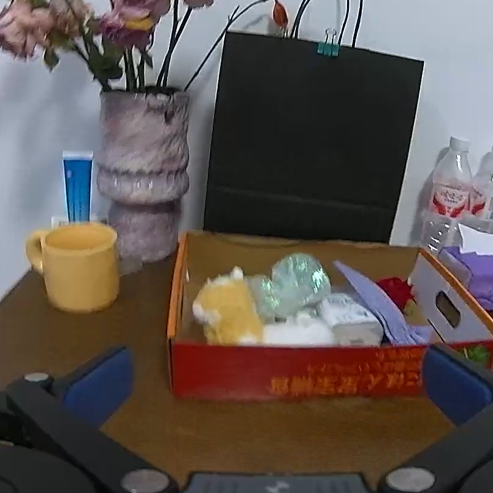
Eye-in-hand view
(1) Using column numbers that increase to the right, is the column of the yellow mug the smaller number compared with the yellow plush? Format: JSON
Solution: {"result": "yes"}
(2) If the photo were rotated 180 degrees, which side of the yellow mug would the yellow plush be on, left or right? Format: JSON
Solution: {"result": "left"}
